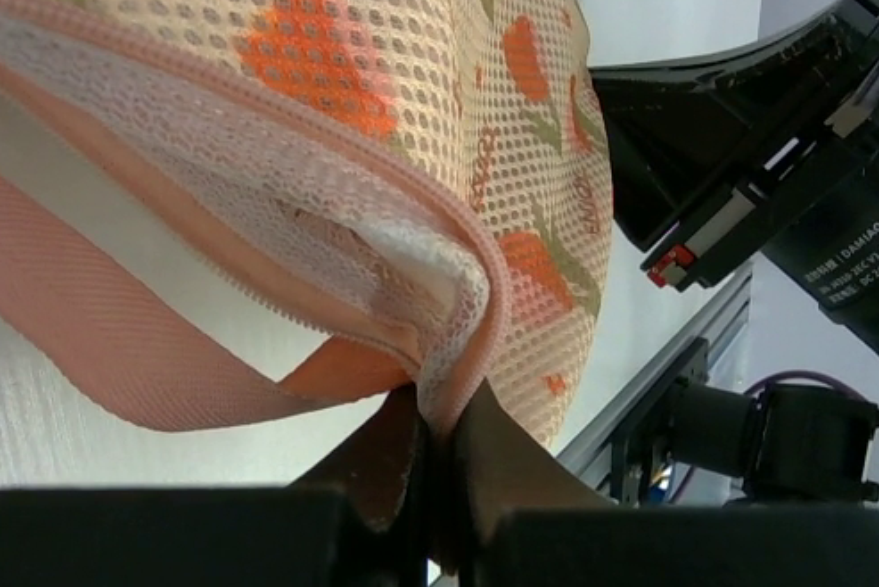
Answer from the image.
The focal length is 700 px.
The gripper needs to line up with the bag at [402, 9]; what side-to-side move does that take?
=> It's 0.5 cm to the left.
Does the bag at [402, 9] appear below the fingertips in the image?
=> No.
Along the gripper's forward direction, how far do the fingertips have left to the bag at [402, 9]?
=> Close to 1.7 cm.
